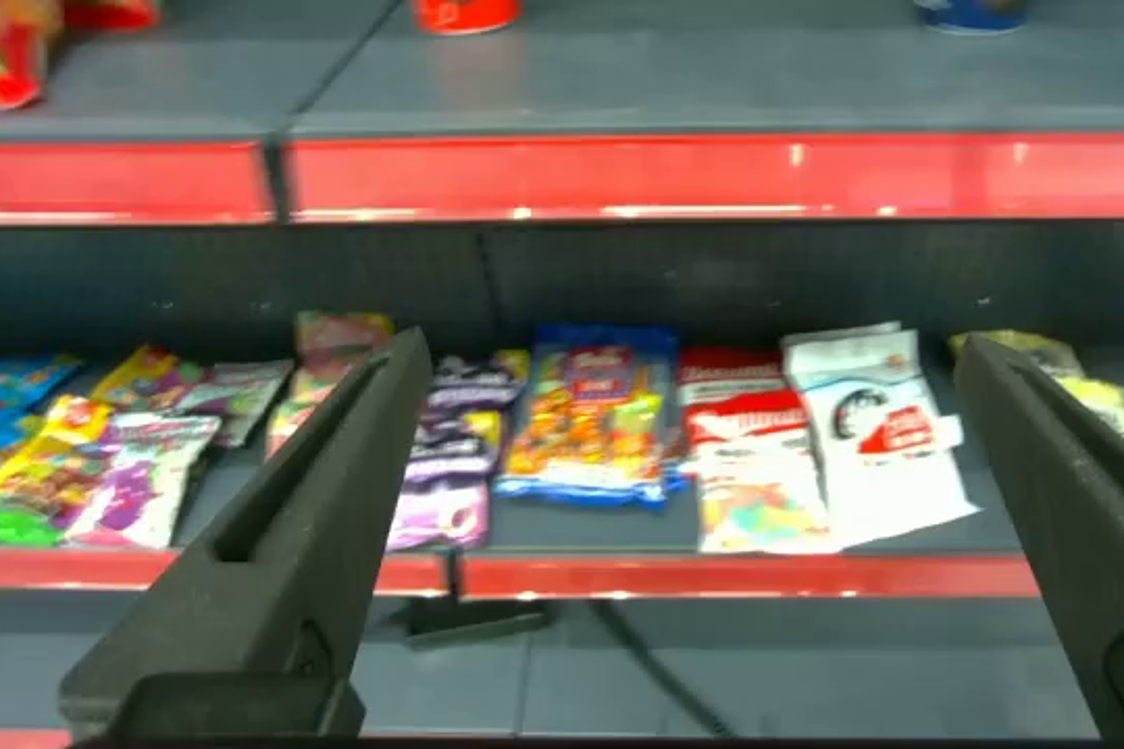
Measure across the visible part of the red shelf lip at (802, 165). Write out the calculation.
Physical span ≈ 4.0 cm
Opposite edges: (802, 133), (802, 216)
Span in the image = 216 − 133 = 83 px
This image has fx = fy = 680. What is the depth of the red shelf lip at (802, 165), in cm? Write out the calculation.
Distance from the camera = focal length × physical span / span in the image = 680 × 4.0 / 83 = 32.8 cm
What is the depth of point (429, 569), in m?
0.631
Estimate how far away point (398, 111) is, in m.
0.352
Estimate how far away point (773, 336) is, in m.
0.825
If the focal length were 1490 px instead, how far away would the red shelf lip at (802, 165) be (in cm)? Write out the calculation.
Distance from the camera = focal length × physical span / span in the image = 1490 × 4.0 / 83 = 71.8 cm
